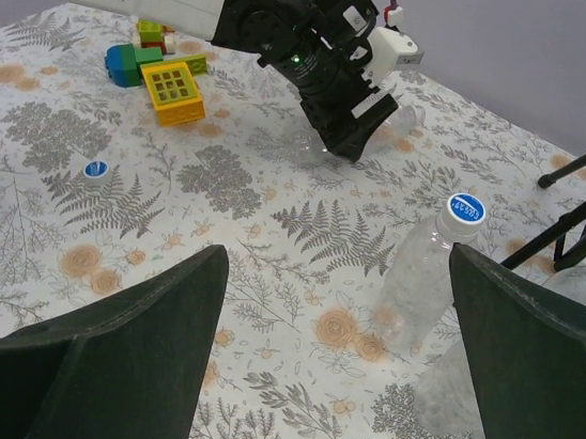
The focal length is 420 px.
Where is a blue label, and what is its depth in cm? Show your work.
Location: (466, 206)
Edges: (450, 207), (483, 207)
Size in pixels = 483 - 450 = 33 px
Real size ≈ 2.5 cm
Distance = focal length × real size / size in pixels = 420 × 2.5 / 33 = 31.8 cm
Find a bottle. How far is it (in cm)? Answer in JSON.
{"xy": [414, 299], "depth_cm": 35.9}
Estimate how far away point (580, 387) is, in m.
0.068
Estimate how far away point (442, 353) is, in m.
0.450
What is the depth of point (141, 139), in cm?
57.3
